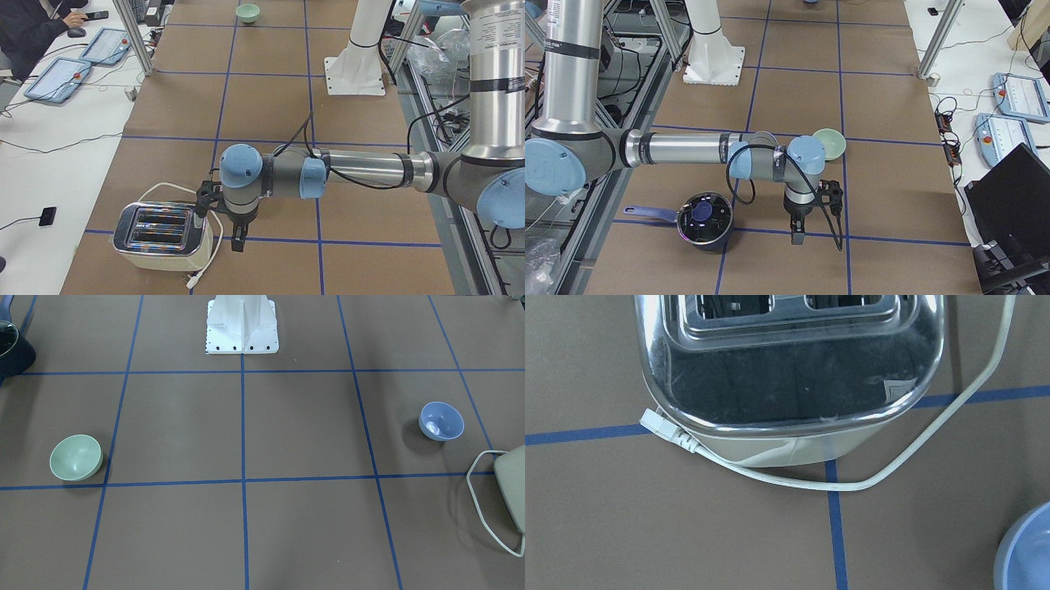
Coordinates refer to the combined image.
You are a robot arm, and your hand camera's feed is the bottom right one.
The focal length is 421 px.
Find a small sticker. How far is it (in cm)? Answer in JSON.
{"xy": [898, 388], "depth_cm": 20.4}
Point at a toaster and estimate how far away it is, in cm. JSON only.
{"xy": [791, 378], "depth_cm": 20.4}
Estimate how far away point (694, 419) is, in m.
0.21
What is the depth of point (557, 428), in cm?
39.8
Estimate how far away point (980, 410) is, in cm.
38.2
